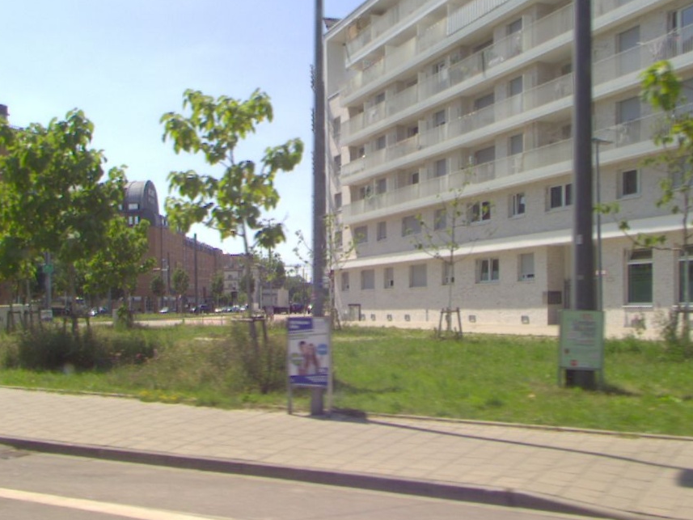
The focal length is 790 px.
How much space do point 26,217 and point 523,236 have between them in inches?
1054

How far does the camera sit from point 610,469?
23.6 ft

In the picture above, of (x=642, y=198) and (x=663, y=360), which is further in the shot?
(x=642, y=198)

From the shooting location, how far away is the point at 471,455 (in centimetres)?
781

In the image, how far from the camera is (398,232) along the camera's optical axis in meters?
51.9

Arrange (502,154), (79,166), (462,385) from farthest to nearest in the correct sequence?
(502,154) > (79,166) > (462,385)

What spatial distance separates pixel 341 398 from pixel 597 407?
11.5 ft

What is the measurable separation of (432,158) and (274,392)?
37412 mm

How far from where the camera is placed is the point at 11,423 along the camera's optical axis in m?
10.2

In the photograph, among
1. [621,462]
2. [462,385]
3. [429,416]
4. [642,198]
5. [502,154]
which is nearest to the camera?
[621,462]

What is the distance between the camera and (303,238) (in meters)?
35.8

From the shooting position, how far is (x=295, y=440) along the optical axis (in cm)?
877

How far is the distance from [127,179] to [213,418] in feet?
35.8

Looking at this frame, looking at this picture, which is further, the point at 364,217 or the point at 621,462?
the point at 364,217

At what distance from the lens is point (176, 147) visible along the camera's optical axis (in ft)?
48.7

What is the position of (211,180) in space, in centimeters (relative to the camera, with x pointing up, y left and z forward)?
(137, 245, 1434)

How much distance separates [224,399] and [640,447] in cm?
568

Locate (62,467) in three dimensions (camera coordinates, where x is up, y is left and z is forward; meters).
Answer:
(-2.09, 2.99, 8.12)

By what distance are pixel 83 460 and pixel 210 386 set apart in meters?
3.98

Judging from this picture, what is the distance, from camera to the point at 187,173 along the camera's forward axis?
50.1 ft

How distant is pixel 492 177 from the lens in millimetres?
41418

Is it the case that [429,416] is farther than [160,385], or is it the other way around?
[160,385]

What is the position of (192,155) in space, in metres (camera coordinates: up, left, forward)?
(1.87, 2.90, 14.85)
